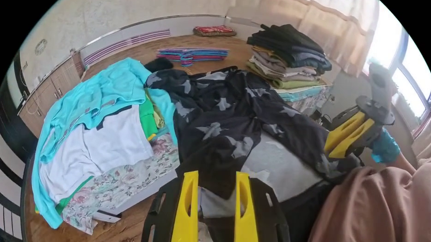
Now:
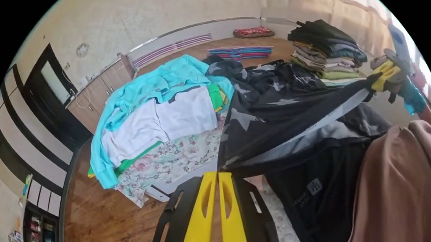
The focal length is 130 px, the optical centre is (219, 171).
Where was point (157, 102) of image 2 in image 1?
[86, 128]
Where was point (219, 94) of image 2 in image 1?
[153, 118]
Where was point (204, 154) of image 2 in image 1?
[145, 178]
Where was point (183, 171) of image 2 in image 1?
[126, 196]
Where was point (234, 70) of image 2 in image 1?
[176, 82]
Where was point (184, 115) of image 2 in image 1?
[114, 145]
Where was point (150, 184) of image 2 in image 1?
[95, 210]
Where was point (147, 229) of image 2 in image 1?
out of view
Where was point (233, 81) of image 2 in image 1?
[173, 98]
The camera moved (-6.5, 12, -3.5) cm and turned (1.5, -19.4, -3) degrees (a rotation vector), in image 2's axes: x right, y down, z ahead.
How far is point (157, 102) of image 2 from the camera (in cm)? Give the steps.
In image 1: (86, 128)
Lens distortion: too large to triangulate
Estimated depth ≈ 43.6 cm
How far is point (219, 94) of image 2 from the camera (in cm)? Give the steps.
In image 1: (153, 118)
Lens distortion: too large to triangulate
Estimated depth ≈ 42.2 cm
